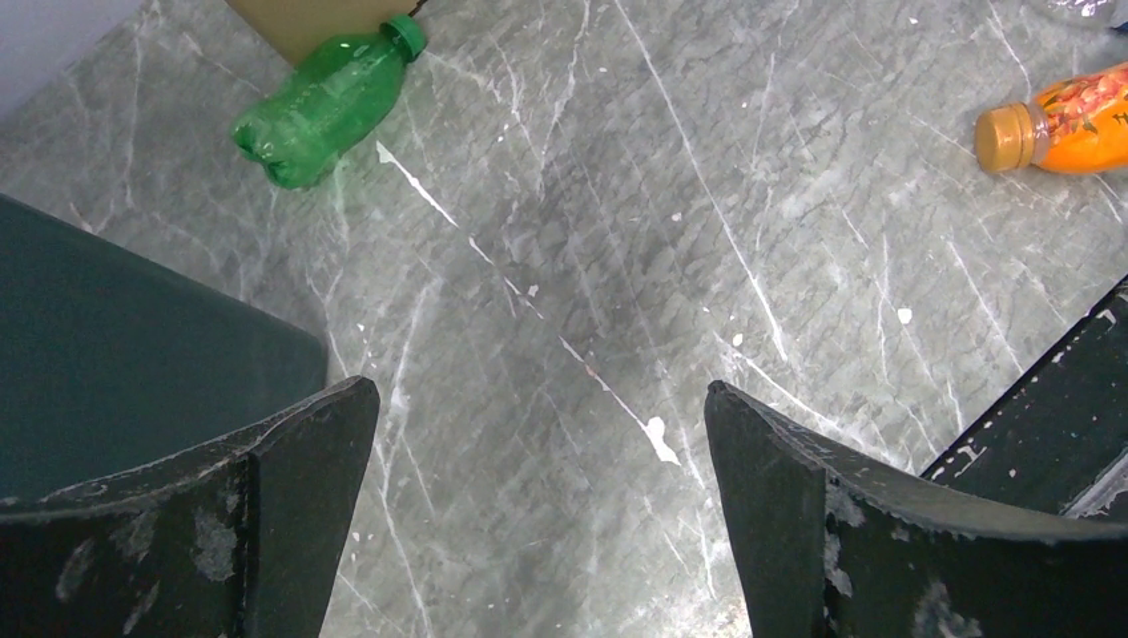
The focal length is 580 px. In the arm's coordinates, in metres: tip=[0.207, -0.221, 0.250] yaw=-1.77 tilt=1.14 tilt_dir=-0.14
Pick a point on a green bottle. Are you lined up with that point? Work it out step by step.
Green bottle: pixel (295, 132)
Where the gripper would land if lowered vertically: (593, 440)
Gap right in the picture ≈ -0.203 m
Gap up in the picture ≈ 0.204 m
Picture right, in the arm's axes = (cos(yaw), sin(yaw)) = (cos(-1.77), sin(-1.77)) = (-0.198, -0.980)
Picture up, in the arm's axes = (-sin(yaw), cos(yaw)) = (0.980, -0.198)
Move = gap right × picture right + gap up × picture up = -0.203 × (-0.198, -0.980) + 0.204 × (0.980, -0.198) = (0.240, 0.159) m
New position = tip + move = (0.207, -0.221) + (0.240, 0.159) = (0.447, -0.062) m
Length of the move = √(0.240² + 0.159²) = 0.288 m
Lined up (within 0.02 m)? 0.288 ≥ 0.02, so no
